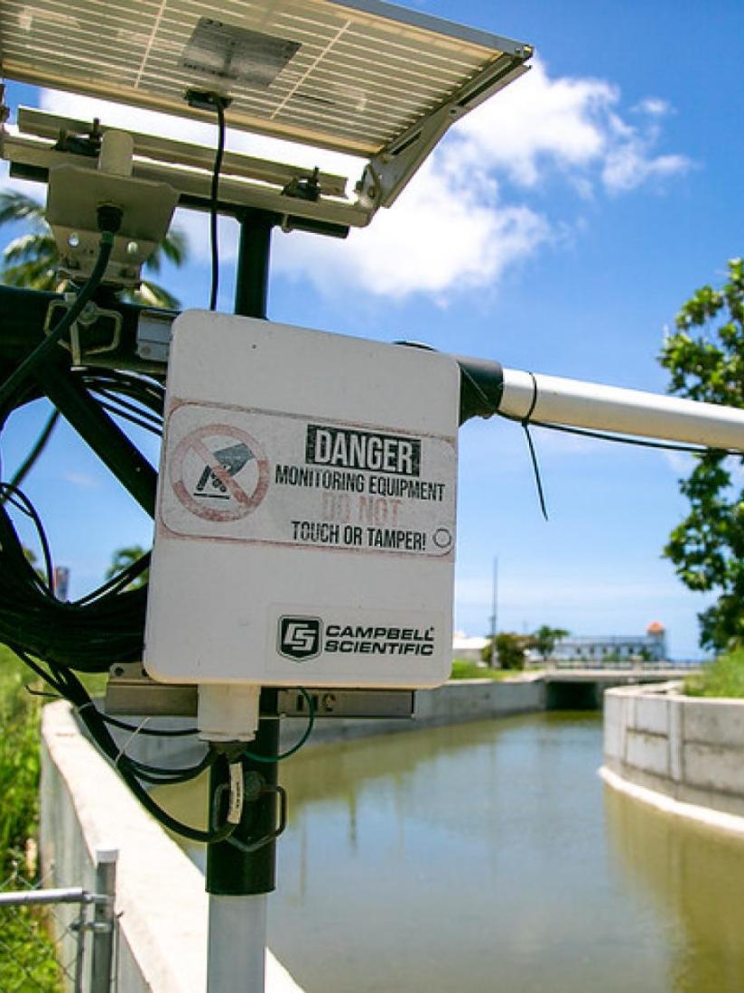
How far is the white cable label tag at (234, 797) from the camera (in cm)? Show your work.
Opposite edges: (237, 762), (234, 825)
Physical size ≈ 12.6 cm
Size in the image = sqrt((237 - 234)^2 + (825 - 762)^2) = 63 px
Focal length ≈ 1060 px
Depth = focal length * physical size / size in the image = 1060 * 12.6 / 63 = 212.0 cm
